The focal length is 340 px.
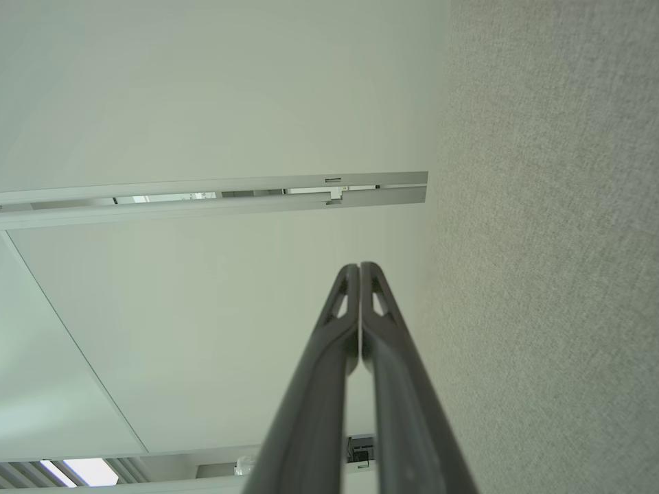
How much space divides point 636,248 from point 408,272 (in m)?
0.776

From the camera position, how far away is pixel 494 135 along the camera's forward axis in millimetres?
241

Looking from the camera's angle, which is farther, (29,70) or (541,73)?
(29,70)

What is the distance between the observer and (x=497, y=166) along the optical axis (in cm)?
24.0

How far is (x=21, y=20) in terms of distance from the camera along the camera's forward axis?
59.7cm

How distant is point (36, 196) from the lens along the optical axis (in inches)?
30.32

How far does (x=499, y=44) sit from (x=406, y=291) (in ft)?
2.506

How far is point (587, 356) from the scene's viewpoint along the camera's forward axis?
0.163 metres

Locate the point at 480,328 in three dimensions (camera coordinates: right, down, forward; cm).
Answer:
(12.7, 6.8, 27.5)

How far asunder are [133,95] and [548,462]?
82.5 cm

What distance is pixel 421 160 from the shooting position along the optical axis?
2.447ft

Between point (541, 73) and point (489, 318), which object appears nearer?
point (541, 73)

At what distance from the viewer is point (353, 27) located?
2.002 feet

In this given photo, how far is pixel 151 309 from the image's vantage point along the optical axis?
94.8 centimetres

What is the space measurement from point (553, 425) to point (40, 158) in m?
0.973

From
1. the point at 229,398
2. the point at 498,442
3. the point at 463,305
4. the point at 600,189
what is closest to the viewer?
the point at 600,189

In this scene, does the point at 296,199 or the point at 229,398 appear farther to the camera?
the point at 229,398

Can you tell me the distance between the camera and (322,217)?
2.680ft

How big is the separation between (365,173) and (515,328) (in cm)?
58.3

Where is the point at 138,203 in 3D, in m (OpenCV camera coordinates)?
(-0.435, -0.100, 0.783)

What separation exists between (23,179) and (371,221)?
79.0cm

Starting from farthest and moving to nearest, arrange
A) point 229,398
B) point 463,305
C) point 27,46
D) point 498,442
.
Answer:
1. point 229,398
2. point 27,46
3. point 463,305
4. point 498,442

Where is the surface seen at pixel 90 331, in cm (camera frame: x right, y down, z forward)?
(-68.8, 24.4, 98.8)
